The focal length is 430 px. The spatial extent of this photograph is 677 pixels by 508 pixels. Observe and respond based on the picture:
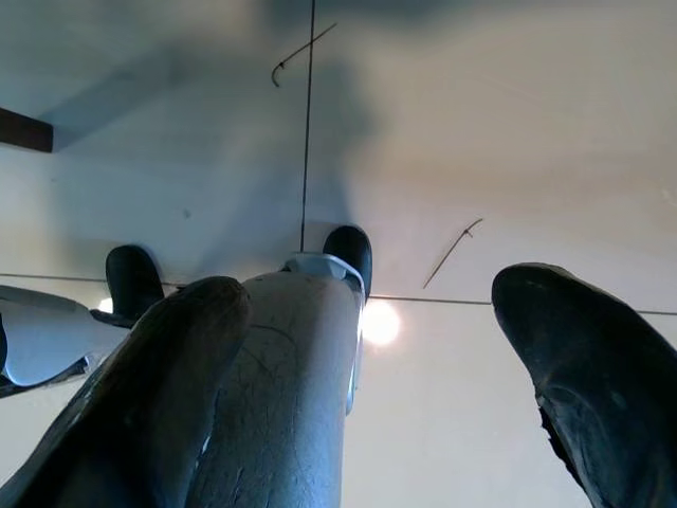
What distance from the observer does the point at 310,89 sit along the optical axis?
0.605 meters

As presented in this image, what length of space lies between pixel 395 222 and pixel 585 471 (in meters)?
0.545

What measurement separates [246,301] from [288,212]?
1.712 ft

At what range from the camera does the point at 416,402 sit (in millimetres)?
624

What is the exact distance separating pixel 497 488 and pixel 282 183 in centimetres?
54.7

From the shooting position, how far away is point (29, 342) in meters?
0.353

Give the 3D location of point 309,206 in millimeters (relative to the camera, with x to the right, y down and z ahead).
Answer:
(-40, -58, 618)

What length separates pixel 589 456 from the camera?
7.0cm

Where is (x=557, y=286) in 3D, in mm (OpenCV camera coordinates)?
(42, 7, 82)

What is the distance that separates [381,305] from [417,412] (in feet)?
0.545

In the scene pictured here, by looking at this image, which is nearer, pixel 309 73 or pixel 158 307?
pixel 158 307

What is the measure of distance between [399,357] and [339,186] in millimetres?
261

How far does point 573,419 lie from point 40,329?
1.374 feet

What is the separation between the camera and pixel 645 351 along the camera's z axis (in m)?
0.064

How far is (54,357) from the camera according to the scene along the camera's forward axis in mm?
379

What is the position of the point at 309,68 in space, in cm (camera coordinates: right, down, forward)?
(-4.0, -25.2, 60.3)

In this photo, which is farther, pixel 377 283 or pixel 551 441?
pixel 377 283

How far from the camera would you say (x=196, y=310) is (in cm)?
8.0

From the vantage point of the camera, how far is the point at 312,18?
0.597 metres

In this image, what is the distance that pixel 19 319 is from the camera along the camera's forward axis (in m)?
0.352
